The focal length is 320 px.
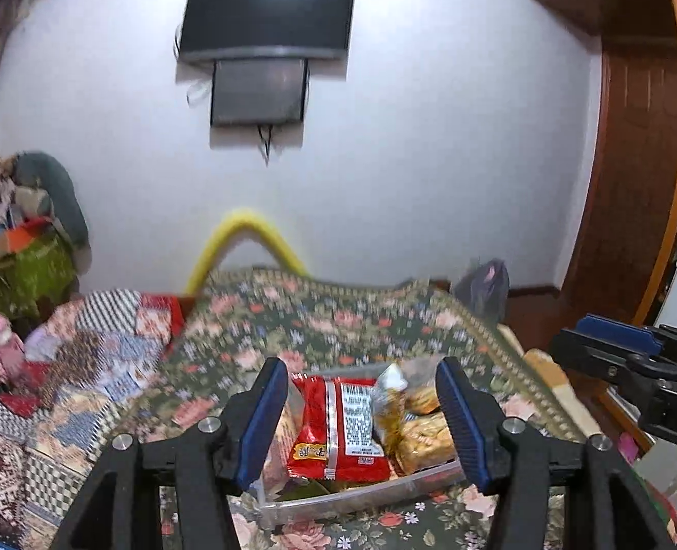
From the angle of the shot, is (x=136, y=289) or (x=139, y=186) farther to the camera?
(x=136, y=289)

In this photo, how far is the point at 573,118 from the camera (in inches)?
56.81

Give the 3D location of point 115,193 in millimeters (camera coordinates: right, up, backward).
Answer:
(-1063, 386, -1186)

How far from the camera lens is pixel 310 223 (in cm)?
146.9

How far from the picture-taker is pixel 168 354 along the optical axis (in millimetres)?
505

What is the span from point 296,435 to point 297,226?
4.192 feet

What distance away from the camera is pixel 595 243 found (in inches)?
62.18

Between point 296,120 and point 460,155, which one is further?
point 460,155

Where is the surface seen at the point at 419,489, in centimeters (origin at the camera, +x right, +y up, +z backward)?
(7.9, -22.0, -26.2)

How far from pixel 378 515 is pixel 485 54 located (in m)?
1.84

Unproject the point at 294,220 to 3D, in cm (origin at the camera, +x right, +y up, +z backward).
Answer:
(-20.7, 25.3, -144.8)

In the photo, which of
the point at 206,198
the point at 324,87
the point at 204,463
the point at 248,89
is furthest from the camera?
the point at 206,198

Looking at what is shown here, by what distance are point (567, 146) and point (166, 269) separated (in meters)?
2.47

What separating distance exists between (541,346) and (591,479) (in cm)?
184.9

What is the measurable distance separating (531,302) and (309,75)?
1952 millimetres

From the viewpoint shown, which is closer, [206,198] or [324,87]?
[324,87]

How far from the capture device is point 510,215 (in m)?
1.67

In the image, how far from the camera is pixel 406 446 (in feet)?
0.85

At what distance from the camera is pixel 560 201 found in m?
1.69

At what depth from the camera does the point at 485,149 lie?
1.46 metres

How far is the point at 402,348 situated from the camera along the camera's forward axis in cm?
56.3

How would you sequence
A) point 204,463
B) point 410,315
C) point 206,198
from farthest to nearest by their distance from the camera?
1. point 206,198
2. point 410,315
3. point 204,463

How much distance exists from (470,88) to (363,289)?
49.87 inches
